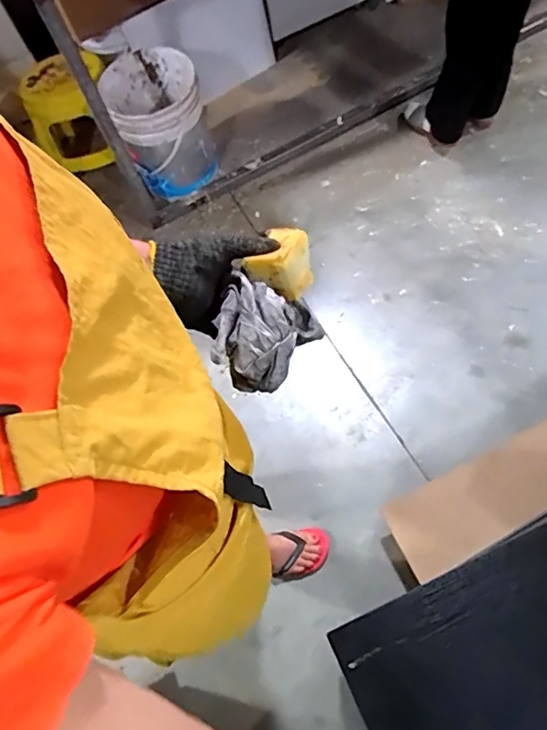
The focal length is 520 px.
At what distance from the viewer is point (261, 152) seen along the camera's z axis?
1.958 m

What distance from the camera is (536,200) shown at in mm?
1689

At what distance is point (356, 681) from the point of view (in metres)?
0.788

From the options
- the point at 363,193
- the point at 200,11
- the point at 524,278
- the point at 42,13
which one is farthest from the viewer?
the point at 200,11

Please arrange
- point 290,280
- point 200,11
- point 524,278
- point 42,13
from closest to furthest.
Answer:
point 290,280 → point 42,13 → point 524,278 → point 200,11

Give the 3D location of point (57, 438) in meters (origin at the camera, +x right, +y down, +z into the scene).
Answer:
(-0.093, 0.032, 0.222)

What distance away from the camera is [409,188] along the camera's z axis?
1755 millimetres

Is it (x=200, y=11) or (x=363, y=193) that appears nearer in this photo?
(x=363, y=193)

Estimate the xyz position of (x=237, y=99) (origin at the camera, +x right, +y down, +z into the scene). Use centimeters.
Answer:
(-14.8, -108.7, 211.8)

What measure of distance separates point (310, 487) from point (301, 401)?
0.778ft

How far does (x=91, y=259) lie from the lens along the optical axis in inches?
11.13

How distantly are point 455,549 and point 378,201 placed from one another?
1150 mm

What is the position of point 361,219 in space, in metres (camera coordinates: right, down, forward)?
(0.298, -0.492, 1.741)

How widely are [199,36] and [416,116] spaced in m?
0.907

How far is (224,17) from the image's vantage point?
1.993m

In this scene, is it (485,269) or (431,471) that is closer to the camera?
(431,471)

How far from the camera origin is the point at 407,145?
1.822m

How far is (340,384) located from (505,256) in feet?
2.151

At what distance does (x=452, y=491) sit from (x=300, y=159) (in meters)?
1.286

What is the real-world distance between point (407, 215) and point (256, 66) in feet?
3.101

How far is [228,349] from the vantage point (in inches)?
19.57

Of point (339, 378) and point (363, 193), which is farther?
point (363, 193)

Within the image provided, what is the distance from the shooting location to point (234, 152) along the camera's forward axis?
1983 mm
